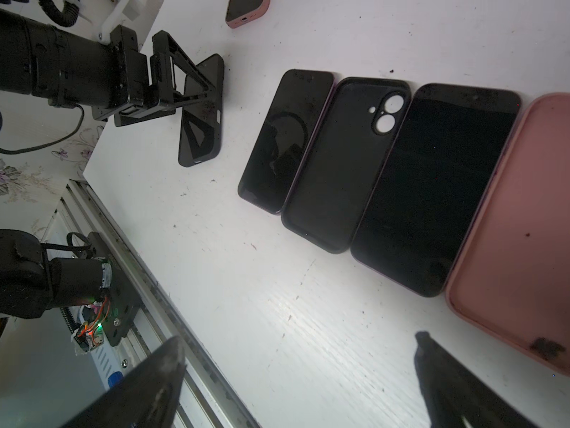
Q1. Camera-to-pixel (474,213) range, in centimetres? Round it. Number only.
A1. 16

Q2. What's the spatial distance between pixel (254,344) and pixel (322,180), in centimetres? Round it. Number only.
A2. 16

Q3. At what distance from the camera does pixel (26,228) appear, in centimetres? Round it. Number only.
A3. 55

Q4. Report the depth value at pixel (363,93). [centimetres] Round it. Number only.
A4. 22

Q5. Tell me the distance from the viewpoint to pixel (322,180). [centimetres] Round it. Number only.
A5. 23

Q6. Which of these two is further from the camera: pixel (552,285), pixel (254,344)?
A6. pixel (254,344)

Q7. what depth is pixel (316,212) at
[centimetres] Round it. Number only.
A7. 22

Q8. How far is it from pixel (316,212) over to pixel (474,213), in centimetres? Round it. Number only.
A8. 12

